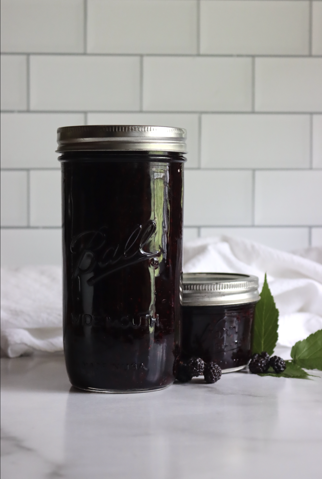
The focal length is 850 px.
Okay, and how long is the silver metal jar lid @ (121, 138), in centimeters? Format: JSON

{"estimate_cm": 9}

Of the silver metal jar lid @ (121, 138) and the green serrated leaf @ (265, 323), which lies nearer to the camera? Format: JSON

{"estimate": "silver metal jar lid"}

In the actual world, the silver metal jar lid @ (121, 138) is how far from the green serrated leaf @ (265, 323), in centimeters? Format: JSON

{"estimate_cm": 22}

